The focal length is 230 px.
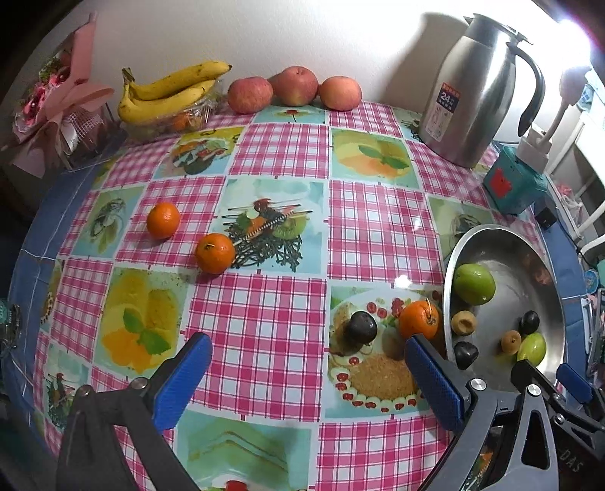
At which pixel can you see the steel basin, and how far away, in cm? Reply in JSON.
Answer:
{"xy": [450, 273], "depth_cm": 17.8}

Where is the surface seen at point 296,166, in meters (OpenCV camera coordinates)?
(-0.012, -0.122, 0.266)

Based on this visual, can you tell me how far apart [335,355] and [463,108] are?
1.176ft

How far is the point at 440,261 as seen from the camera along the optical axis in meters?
0.219

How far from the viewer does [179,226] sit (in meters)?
0.230

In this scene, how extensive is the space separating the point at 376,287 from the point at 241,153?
0.786 feet

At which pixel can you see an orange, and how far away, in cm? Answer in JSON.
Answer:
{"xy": [419, 319], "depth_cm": 16.4}

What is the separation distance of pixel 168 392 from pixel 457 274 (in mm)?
230

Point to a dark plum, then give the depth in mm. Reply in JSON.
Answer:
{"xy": [362, 326], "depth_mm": 172}

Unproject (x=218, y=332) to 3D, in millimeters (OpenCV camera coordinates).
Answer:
(-76, 57, 185)

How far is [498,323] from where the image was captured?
19.0 centimetres

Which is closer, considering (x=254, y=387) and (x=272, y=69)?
(x=254, y=387)

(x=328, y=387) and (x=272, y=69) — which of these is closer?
(x=328, y=387)

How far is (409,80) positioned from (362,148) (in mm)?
231

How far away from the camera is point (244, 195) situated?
0.811 feet

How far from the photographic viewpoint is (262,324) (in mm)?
190

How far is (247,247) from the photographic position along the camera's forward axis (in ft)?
0.722

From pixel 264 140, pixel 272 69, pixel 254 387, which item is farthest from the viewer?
pixel 272 69

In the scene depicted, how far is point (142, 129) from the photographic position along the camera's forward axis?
0.912ft

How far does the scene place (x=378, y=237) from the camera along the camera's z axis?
227 mm
